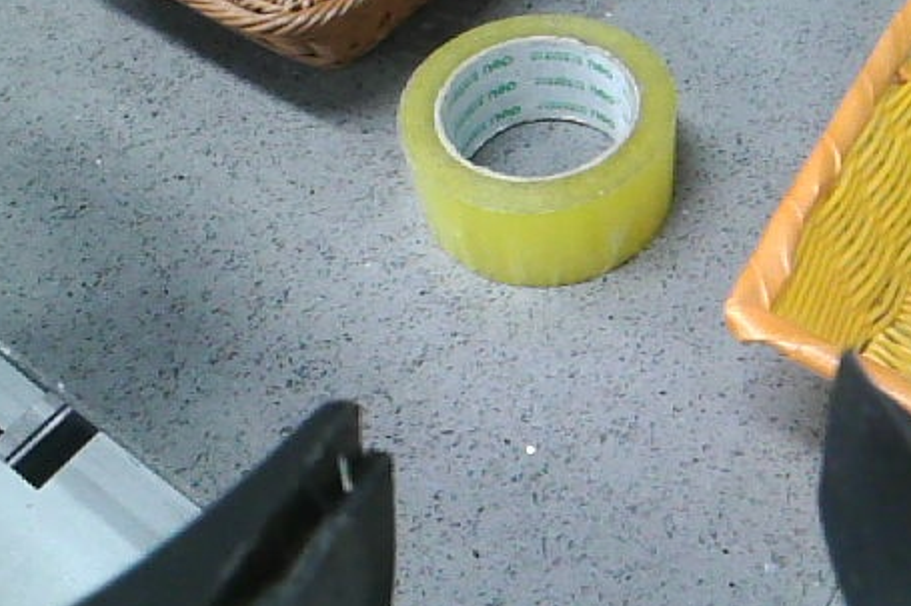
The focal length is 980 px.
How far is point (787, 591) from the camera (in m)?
0.312
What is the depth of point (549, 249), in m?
0.374
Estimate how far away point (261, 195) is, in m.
0.432
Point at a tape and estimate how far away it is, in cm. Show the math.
Position in the image: (557, 229)
Edge pixels: (405, 150), (673, 150)
Apparent size = 673 - 405 = 268 px
Physical size ≈ 10.4 cm
Distance = focal length · physical size / apparent size = 980 · 10.4 / 268 = 38.0 cm
